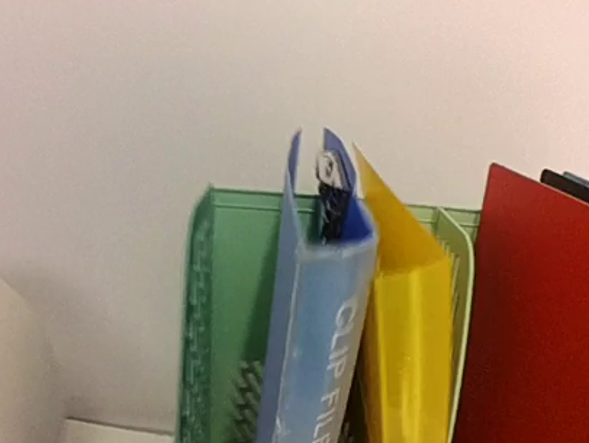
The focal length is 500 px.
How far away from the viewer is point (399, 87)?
412mm

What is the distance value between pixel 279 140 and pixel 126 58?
0.150m

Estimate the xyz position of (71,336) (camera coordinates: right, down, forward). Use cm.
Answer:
(-22.8, 11.7, 46.7)

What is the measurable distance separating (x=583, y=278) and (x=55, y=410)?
281 mm

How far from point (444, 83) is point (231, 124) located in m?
0.188

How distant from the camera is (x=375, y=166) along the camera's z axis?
0.430 meters

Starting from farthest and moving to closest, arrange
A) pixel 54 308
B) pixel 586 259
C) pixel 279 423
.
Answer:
pixel 54 308 → pixel 586 259 → pixel 279 423

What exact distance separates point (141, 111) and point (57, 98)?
8.1 cm

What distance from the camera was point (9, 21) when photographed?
38.0 cm

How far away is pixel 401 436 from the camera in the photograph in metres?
0.112

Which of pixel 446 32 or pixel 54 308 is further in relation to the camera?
pixel 54 308

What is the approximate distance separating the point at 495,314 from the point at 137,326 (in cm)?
33.2

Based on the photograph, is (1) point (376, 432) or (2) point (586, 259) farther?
(2) point (586, 259)

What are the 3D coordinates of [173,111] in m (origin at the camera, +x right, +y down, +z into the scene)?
(-0.102, -0.095, 0.411)

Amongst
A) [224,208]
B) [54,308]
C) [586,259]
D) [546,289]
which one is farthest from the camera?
[54,308]

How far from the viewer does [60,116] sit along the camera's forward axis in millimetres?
407

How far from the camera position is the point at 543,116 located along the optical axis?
1.381ft

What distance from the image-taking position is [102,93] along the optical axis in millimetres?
403

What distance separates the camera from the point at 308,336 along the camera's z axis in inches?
3.87

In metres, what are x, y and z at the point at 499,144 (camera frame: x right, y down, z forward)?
(0.187, -0.070, 0.427)

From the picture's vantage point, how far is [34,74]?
39.5cm

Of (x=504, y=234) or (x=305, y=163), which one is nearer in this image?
(x=504, y=234)
